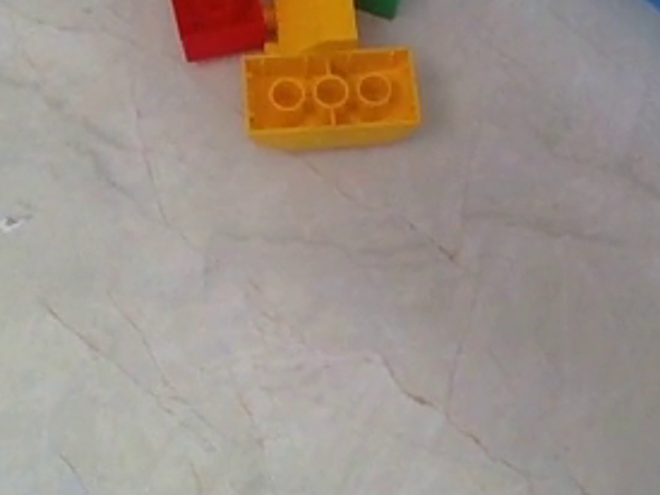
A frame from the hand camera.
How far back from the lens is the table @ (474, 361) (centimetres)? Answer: Around 34.5 centimetres.
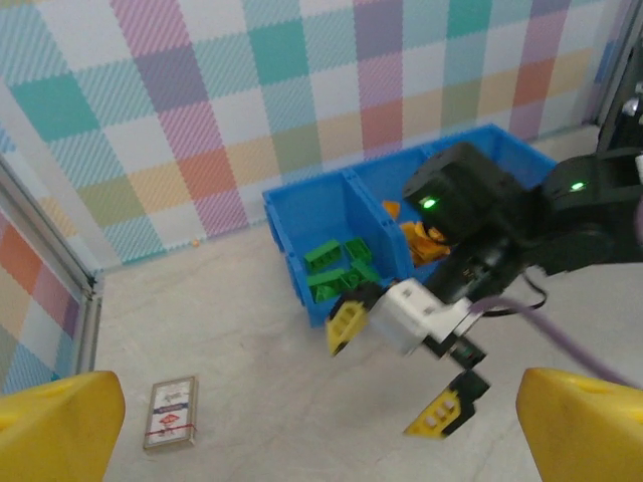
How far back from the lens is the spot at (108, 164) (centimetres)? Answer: Around 66.0 centimetres.
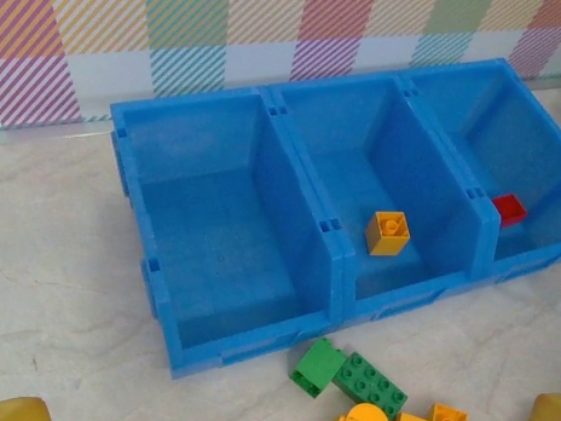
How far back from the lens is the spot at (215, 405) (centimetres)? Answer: Around 40.9 centimetres.
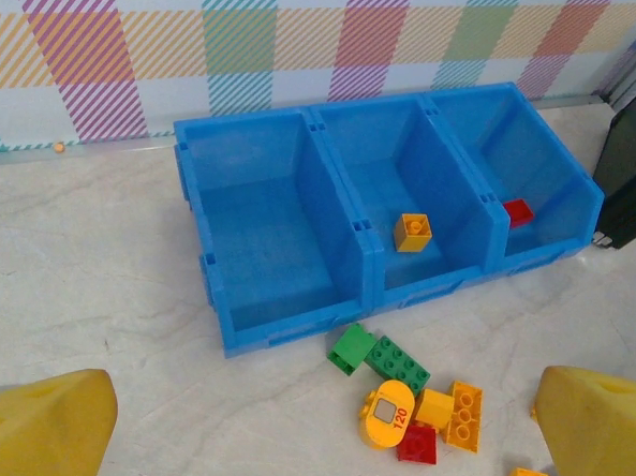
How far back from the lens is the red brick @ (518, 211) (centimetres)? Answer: Around 57.2 centimetres.
